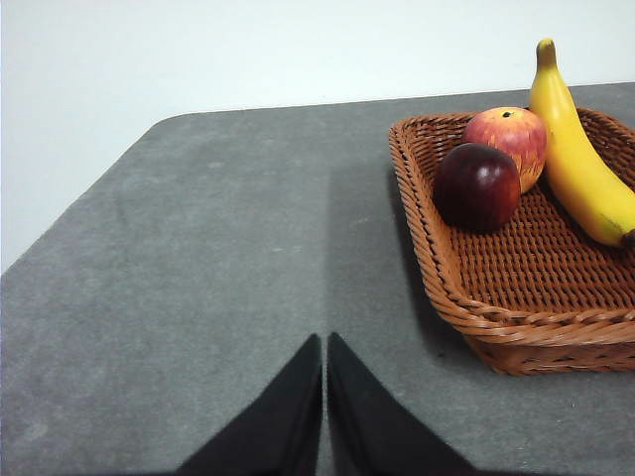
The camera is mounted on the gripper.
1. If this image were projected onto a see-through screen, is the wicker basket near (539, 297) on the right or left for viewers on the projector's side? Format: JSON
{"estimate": "right"}
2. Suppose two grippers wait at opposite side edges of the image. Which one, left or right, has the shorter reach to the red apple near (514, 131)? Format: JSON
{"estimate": "right"}
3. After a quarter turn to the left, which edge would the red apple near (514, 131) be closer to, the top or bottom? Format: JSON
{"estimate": "top"}
